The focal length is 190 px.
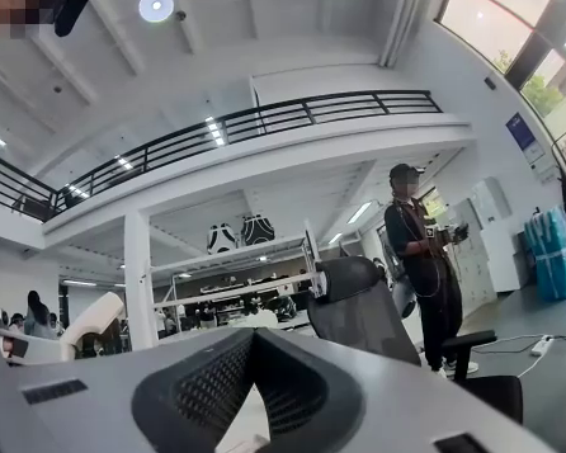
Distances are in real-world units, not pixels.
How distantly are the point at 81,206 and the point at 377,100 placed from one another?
4936 millimetres

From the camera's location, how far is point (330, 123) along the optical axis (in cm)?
221.2

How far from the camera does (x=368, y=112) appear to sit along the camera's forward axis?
8.849 ft

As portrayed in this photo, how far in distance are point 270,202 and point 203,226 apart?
1445mm

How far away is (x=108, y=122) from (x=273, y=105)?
3854 millimetres

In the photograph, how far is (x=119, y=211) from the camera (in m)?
1.988

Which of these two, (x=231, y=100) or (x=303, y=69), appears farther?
(x=231, y=100)

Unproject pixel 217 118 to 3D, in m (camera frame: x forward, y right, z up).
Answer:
(2.601, -0.962, 1.665)

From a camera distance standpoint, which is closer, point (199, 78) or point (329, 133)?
point (329, 133)

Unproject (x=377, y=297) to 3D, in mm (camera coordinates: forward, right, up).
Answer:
(813, 439, -320)

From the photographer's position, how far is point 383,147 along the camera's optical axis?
86.28 inches

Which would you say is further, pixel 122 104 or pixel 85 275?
pixel 85 275

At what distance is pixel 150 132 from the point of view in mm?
4379

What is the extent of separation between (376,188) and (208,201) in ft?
10.941

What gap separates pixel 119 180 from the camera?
8.054 feet

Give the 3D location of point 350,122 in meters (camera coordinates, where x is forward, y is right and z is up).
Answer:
(2.223, 0.874, 1.304)

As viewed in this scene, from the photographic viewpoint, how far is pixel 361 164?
2904 millimetres

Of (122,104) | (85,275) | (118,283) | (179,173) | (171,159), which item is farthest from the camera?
(118,283)

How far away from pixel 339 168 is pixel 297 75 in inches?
82.84

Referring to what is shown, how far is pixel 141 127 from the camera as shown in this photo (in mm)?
4096

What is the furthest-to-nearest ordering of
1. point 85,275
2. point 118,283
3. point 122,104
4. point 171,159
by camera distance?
1. point 118,283
2. point 85,275
3. point 122,104
4. point 171,159

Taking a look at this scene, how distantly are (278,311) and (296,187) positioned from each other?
6.560 feet

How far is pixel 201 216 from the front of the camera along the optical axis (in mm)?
3225
